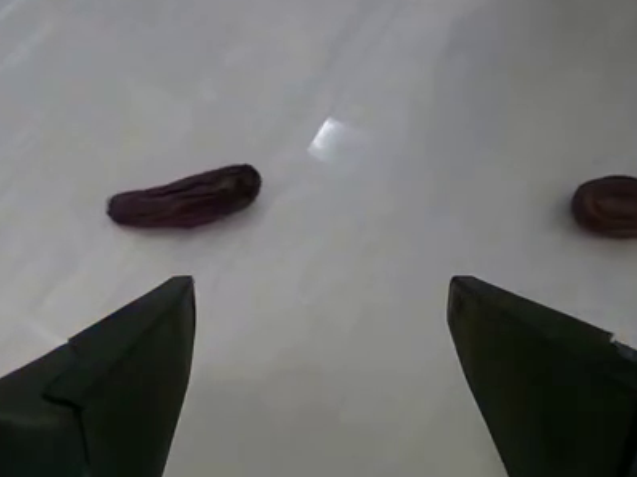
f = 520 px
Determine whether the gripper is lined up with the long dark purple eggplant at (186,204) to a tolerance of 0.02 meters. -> no
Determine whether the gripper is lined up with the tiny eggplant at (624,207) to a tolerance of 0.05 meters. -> no
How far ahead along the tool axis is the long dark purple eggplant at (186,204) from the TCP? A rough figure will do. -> about 9 centimeters
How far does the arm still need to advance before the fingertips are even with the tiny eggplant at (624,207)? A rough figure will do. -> about 10 centimeters
